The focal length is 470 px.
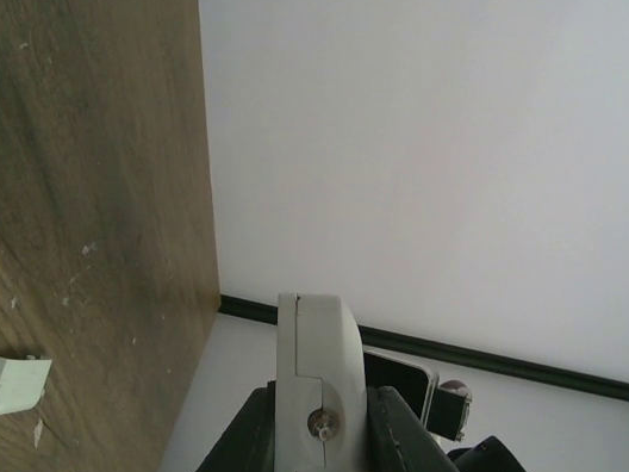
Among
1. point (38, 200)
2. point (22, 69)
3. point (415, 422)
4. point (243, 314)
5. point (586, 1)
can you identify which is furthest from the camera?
point (243, 314)

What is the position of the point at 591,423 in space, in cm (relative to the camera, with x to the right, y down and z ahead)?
(56.0, 37.9, 91.8)

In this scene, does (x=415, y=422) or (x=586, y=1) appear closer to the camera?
(x=415, y=422)

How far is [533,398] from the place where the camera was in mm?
939

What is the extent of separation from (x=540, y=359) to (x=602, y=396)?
0.162 meters

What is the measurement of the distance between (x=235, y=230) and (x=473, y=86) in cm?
45.4

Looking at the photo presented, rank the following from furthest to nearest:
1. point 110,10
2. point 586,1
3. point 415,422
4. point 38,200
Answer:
point 586,1 → point 110,10 → point 38,200 → point 415,422

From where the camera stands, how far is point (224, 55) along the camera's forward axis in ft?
1.940

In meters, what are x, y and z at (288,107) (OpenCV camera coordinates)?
(-0.034, -0.172, 0.630)

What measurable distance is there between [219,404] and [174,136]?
53.6cm

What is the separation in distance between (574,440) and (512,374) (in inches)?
6.35

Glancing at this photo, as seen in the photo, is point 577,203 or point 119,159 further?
point 577,203

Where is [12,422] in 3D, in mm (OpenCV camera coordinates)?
(-213, 131, 326)

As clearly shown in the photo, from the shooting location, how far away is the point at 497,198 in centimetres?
67.9

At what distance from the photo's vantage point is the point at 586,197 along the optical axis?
651mm

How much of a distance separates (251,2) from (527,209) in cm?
47.2

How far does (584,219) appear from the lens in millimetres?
680

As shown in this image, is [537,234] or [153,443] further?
[537,234]

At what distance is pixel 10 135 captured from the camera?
0.886 feet

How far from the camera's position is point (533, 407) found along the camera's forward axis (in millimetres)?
926

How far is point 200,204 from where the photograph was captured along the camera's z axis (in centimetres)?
67.8

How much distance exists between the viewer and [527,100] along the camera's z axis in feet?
1.857

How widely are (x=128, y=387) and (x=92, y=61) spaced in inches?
14.26
